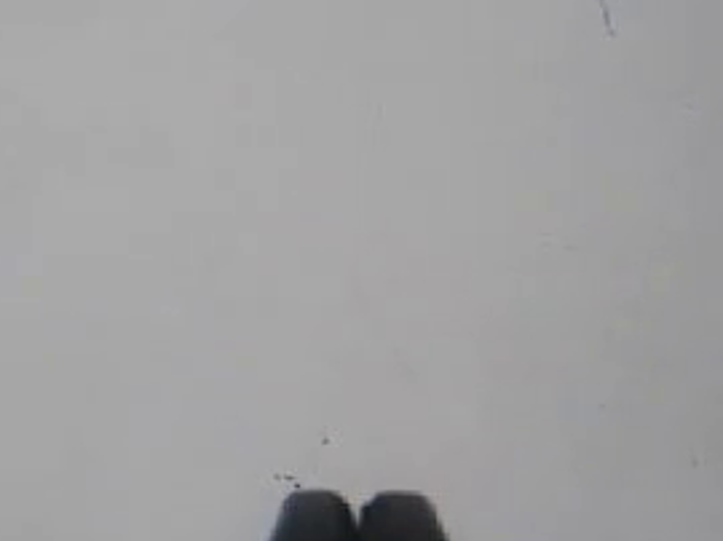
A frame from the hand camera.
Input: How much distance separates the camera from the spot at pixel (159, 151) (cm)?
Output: 47.4 cm.
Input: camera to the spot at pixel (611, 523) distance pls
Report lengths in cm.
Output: 35.5 cm.
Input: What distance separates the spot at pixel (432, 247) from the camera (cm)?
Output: 42.7 cm.
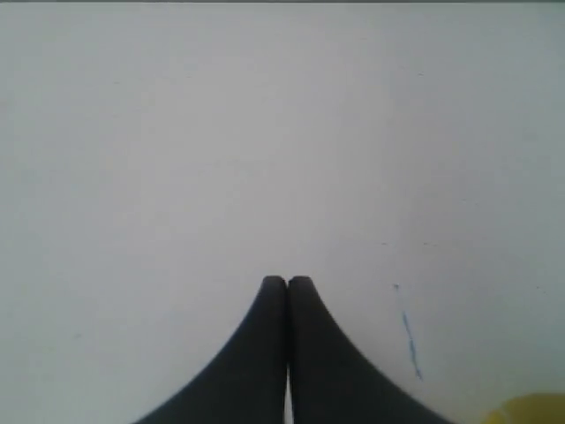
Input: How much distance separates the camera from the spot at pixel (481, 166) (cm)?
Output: 25.9 cm.
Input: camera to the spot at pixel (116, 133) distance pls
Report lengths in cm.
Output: 26.4 cm.
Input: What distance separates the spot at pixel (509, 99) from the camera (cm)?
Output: 29.2 cm.
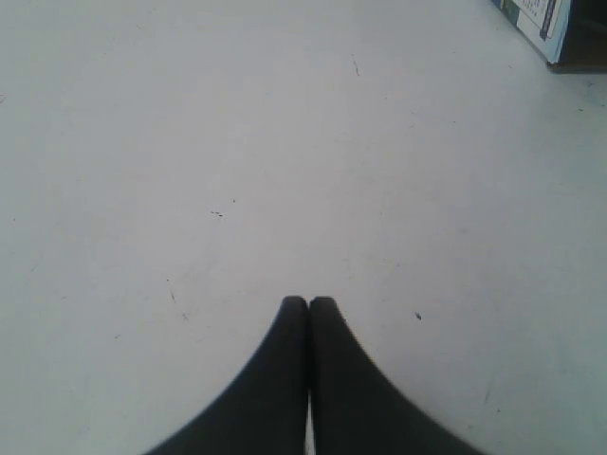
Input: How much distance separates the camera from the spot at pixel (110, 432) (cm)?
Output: 21.8 cm.
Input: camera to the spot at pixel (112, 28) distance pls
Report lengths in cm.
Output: 52.7 cm.
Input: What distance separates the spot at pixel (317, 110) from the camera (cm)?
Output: 40.7 cm.
